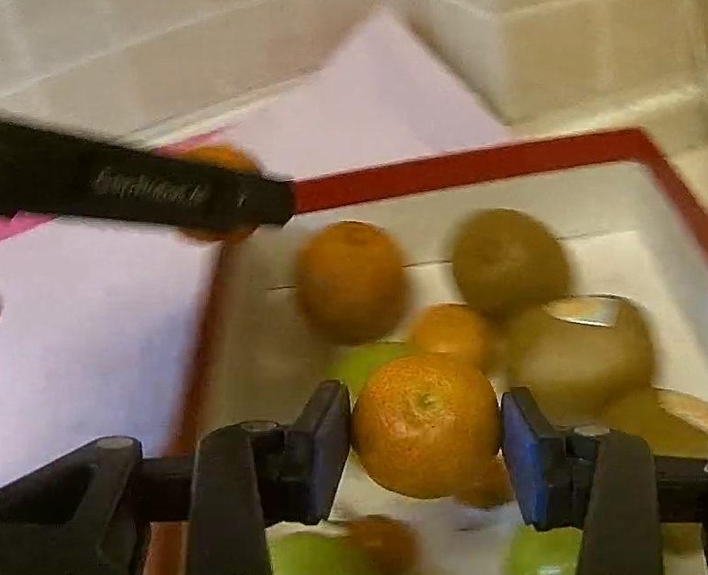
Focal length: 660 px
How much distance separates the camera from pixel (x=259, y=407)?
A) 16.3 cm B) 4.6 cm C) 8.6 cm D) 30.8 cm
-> D)
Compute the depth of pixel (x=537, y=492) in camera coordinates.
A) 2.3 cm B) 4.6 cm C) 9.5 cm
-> C)
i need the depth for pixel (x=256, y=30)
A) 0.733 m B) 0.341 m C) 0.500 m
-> C)
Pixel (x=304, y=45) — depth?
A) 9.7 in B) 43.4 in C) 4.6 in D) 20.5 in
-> D)
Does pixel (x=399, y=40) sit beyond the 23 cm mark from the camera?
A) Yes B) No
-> A)
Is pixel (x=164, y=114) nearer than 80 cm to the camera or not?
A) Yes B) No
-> A)
